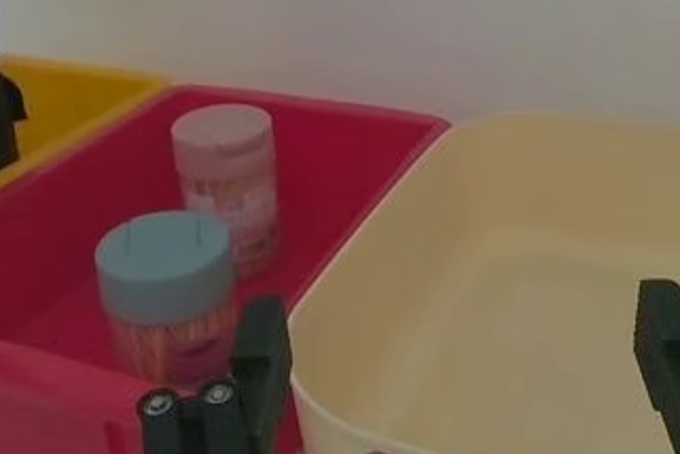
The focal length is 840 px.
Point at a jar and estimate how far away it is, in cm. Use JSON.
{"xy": [225, 141], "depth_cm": 39.7}
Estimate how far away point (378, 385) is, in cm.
35.6
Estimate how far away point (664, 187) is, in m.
0.434
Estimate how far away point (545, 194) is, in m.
0.453
